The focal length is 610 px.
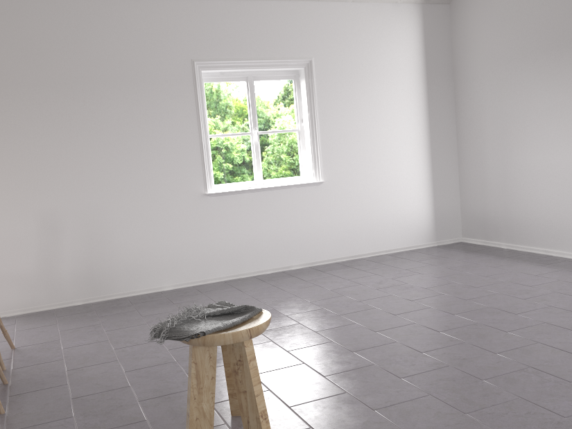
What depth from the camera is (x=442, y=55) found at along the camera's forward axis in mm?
6757

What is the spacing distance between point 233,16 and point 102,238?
238 centimetres

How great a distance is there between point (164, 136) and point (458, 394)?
3.77m

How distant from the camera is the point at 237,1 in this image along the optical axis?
5.85 metres

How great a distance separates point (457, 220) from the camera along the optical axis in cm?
697

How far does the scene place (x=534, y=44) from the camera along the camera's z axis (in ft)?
18.7

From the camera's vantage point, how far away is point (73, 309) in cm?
529

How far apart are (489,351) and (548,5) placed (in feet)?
11.9

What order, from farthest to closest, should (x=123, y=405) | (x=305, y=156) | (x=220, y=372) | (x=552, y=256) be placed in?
(x=305, y=156)
(x=552, y=256)
(x=220, y=372)
(x=123, y=405)

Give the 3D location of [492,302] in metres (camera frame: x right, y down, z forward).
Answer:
(1.46, 0.62, 4.31)

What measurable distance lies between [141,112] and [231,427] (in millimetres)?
3600

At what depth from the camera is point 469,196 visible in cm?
681

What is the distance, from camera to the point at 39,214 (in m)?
5.30

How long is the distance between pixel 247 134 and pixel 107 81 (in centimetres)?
142

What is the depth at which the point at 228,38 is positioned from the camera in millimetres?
5835

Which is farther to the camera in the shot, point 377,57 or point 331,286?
point 377,57

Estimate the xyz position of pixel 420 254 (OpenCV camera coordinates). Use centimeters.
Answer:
(141, 42, 641)

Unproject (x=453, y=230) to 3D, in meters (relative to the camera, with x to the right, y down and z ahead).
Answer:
(1.91, 0.18, 6.96)

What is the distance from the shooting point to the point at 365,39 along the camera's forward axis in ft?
20.9

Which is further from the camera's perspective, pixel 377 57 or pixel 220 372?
pixel 377 57

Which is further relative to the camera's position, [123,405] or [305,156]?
[305,156]

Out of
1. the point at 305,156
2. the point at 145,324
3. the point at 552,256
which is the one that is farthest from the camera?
the point at 305,156

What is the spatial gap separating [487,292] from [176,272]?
2805 millimetres
